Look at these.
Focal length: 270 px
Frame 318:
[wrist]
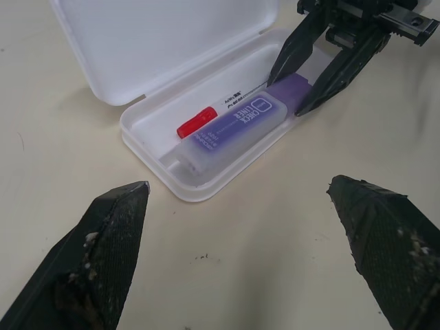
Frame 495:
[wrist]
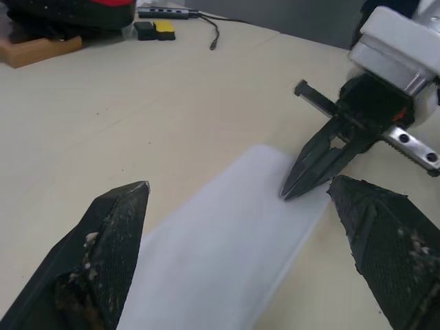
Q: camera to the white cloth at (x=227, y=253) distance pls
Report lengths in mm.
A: 212
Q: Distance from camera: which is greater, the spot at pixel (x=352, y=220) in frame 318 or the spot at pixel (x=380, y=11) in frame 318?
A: spot at pixel (x=380, y=11) in frame 318
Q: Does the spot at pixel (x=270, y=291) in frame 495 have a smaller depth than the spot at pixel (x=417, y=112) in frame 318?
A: Yep.
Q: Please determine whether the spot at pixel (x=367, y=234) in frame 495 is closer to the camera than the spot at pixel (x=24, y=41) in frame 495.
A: Yep.
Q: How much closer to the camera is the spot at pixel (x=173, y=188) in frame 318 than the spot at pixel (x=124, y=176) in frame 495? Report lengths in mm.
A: 60
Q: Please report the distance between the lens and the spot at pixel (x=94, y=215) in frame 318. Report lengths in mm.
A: 70
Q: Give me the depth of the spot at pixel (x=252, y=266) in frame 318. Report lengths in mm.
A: 171
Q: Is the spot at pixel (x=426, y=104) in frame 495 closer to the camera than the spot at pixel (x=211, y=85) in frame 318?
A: Yep.
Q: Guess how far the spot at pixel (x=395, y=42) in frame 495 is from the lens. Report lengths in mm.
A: 145
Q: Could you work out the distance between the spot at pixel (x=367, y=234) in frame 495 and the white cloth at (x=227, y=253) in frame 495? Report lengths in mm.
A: 148
